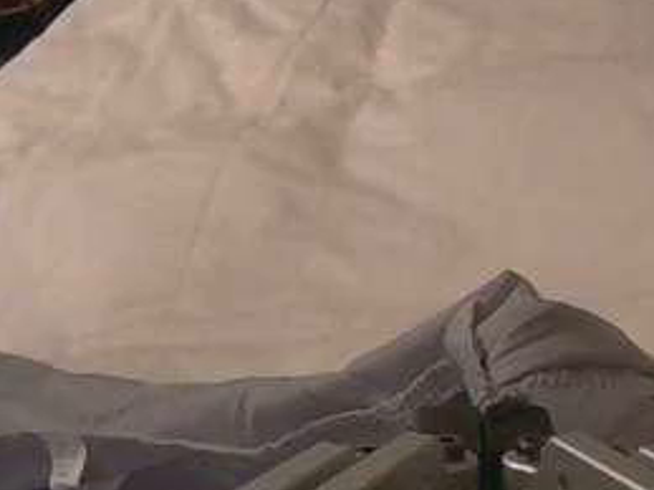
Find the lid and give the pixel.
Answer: no lid visible
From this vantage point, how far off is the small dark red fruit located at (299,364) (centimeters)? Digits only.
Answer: small dark red fruit not found
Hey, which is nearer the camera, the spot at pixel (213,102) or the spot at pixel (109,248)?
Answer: spot at pixel (109,248)
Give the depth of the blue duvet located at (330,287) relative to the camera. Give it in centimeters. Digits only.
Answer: not in the image
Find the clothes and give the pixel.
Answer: (137,466)
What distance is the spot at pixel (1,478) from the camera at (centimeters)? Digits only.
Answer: 42.5
